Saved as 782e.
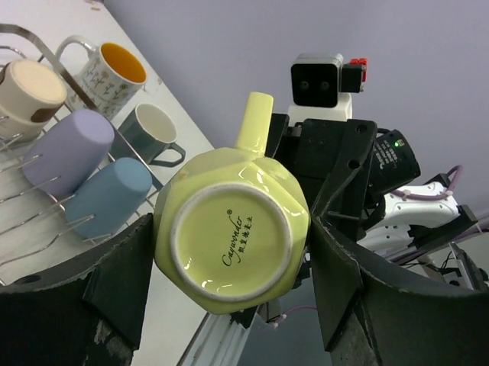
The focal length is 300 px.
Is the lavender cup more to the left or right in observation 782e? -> left
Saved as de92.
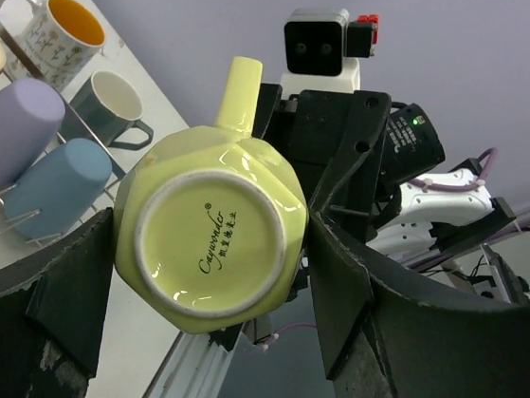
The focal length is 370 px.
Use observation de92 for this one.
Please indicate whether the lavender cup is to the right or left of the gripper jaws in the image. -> left
